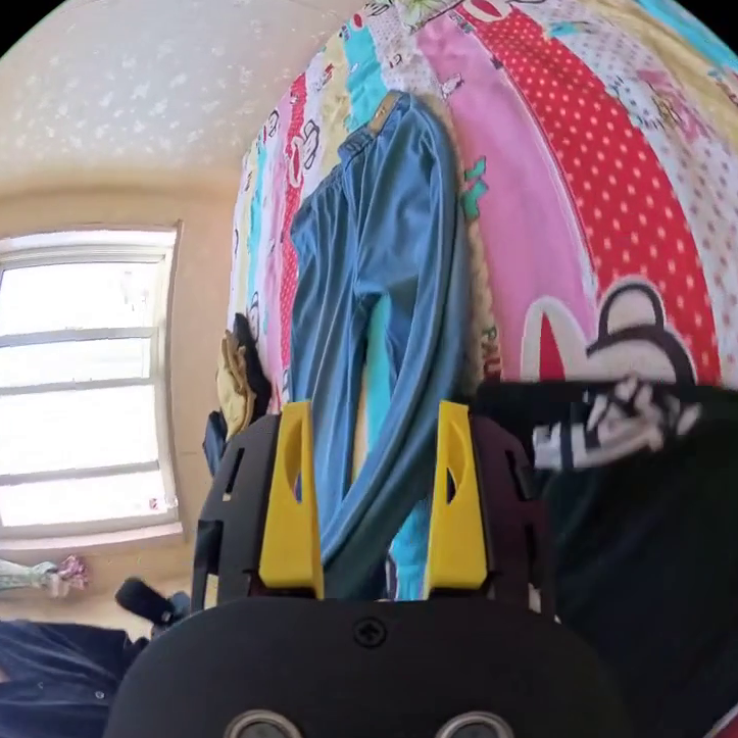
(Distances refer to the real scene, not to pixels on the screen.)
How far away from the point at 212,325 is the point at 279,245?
1.055m

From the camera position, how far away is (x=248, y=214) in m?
1.122

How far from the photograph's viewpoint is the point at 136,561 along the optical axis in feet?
3.875

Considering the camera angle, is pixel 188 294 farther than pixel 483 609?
Yes

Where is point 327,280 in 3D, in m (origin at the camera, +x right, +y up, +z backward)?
(-0.079, 0.171, -0.536)

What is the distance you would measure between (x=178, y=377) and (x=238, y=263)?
2.627ft

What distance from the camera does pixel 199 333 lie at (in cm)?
156.2

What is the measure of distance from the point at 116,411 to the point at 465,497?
2.125 metres

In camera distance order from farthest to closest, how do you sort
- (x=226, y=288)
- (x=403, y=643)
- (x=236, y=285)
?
(x=226, y=288), (x=236, y=285), (x=403, y=643)

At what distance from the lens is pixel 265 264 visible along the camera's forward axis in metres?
0.893

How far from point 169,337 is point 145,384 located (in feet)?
1.253

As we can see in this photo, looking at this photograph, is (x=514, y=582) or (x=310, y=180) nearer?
(x=514, y=582)

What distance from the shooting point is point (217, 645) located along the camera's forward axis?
3.2cm

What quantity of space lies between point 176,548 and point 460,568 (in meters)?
2.090

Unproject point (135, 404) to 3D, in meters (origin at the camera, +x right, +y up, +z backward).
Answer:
(-1.513, -0.176, -1.478)

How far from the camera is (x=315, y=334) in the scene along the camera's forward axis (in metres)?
0.589

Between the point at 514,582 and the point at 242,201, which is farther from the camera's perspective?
the point at 242,201

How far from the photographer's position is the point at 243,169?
1.328m

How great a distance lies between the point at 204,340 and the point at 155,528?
1.238 m

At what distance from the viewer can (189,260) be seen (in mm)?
1549

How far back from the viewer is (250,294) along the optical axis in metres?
1.003

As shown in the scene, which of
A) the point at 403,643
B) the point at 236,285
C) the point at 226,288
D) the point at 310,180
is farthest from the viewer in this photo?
the point at 226,288

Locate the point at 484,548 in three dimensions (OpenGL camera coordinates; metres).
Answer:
(0.030, -0.044, -0.059)
